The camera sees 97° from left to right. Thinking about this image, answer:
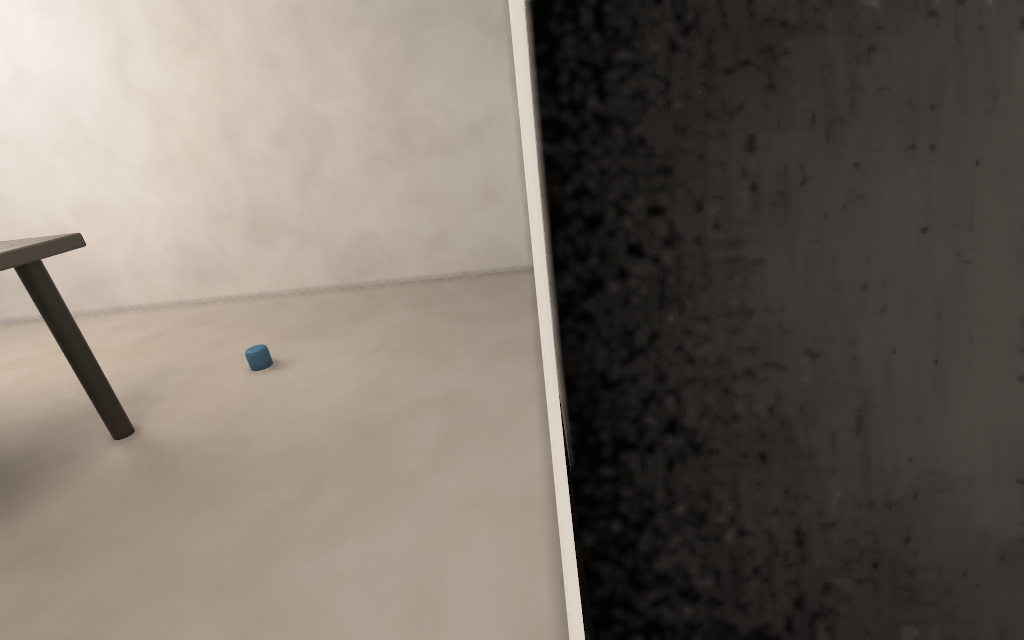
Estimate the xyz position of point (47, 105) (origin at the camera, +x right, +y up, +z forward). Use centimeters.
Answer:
(-281.5, 130.0, 273.5)

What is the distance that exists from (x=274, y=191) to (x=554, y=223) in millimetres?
2656

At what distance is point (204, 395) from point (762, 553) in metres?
2.353

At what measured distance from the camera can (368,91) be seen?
2678 mm

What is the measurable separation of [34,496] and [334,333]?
4.103 ft

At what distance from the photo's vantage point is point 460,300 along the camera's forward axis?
2.702 m

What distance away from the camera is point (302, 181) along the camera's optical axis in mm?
2894

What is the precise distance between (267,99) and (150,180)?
0.982m

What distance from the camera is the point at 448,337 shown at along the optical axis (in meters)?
2.245

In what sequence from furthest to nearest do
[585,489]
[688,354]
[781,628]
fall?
[585,489] → [688,354] → [781,628]

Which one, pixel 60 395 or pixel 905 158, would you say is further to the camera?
pixel 60 395

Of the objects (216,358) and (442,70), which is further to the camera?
(442,70)

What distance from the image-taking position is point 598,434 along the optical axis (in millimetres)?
470

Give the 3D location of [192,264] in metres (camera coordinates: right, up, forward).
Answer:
(-2.217, 0.385, 3.133)

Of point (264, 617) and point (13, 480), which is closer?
point (264, 617)

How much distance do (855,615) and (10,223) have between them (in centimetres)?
458.3

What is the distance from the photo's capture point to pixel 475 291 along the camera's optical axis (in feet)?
9.244

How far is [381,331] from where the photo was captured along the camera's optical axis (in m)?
2.407

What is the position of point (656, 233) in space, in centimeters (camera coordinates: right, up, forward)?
(5.8, 3.5, 18.2)

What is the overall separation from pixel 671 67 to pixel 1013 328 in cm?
12.8

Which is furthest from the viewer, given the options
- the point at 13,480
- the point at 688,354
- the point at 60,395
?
the point at 60,395

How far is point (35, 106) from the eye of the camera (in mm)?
2738

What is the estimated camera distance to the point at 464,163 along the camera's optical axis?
283.4 centimetres
